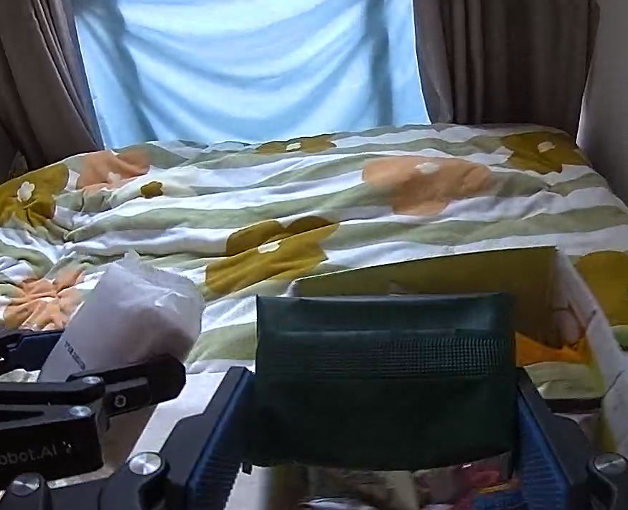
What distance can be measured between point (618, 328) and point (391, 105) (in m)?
1.146

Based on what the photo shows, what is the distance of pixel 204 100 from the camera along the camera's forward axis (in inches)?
59.13

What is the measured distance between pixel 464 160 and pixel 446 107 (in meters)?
0.423

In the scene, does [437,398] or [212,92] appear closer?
[437,398]

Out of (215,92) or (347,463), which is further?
(215,92)

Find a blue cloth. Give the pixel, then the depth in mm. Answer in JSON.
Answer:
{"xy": [244, 54], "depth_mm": 1407}

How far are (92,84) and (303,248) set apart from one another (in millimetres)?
1206

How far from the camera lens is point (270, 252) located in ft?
2.948

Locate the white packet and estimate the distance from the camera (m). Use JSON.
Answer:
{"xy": [129, 313], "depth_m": 0.153}

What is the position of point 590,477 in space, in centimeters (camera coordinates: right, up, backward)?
(5.4, -4.5, -6.7)

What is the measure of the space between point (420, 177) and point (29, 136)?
1.429m

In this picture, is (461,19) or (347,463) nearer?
(347,463)

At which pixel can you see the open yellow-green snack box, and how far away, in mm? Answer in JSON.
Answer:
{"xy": [617, 385], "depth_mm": 252}

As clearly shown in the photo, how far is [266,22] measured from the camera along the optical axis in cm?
134.0

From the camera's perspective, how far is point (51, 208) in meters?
1.132

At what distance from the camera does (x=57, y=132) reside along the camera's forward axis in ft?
4.559

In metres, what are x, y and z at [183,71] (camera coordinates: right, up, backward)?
(-0.482, 0.650, -1.443)

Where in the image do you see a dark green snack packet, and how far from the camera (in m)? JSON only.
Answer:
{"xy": [384, 374], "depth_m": 0.118}

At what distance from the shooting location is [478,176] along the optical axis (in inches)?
37.54

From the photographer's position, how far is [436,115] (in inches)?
54.61

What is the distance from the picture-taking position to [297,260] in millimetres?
871
